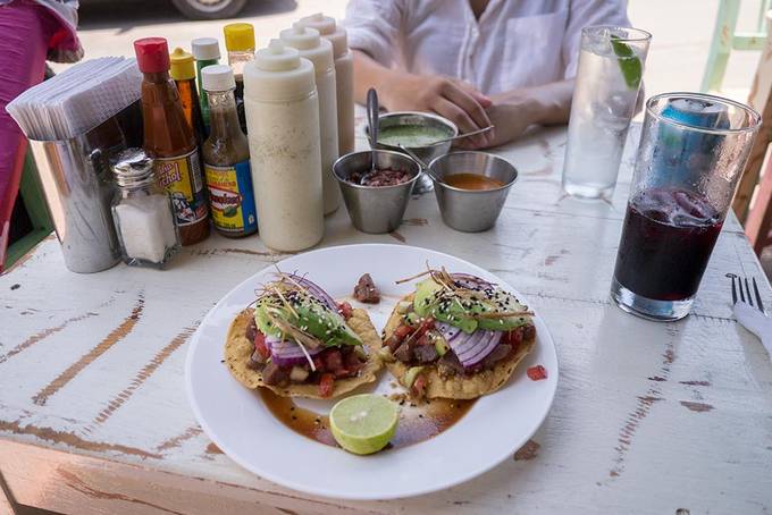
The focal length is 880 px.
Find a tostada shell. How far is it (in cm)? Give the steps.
Position in the image: (458, 381)
Edge pixels: (380, 344), (509, 379)
Apparent size = sqrt((509 - 380)^2 + (379 - 344)^2) = 134 px
True size ≈ 9.3 cm
Depth = focal length * true size / apparent size = 880 * 9.3 / 134 = 61.1 cm
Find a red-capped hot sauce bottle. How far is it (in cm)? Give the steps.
Position in the image: (170, 140)
Edge pixels: (145, 38), (198, 242)
Apparent size = sqrt((198 - 145)^2 + (242 - 38)^2) = 211 px
True size ≈ 17.1 cm
Depth = focal length * true size / apparent size = 880 * 17.1 / 211 = 71.3 cm
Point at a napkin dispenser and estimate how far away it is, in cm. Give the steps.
Position in the image: (86, 187)
Edge pixels: (75, 271), (100, 124)
Apparent size = sqrt((100 - 75)^2 + (271 - 124)^2) = 149 px
True size ≈ 11.9 cm
Depth = focal length * true size / apparent size = 880 * 11.9 / 149 = 70.3 cm
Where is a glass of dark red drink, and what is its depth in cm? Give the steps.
Position in the image: (679, 200)
Edge pixels: (643, 315), (711, 95)
Apparent size = sqrt((711 - 643)^2 + (315 - 95)^2) = 230 px
True size ≈ 17.1 cm
Depth = focal length * true size / apparent size = 880 * 17.1 / 230 = 65.4 cm
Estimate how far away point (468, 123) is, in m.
0.91
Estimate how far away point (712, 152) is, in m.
0.63
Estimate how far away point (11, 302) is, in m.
0.70
